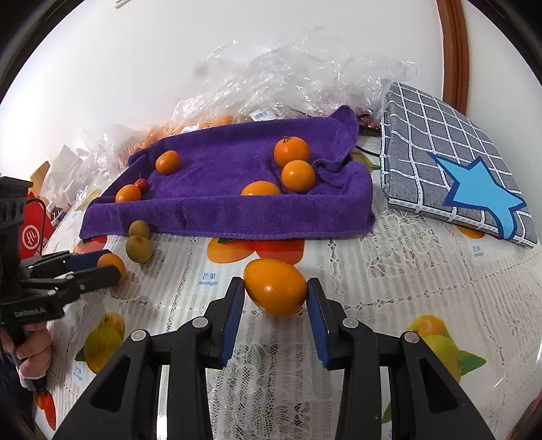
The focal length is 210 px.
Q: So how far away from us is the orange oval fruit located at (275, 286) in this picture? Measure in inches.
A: Maybe 4.3 in.
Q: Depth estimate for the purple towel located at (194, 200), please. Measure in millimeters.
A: About 169 mm.
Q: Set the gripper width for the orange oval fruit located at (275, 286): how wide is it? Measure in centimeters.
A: I'd say 3.8 cm.
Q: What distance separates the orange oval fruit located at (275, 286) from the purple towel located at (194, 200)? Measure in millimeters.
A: Straight line: 106 mm.
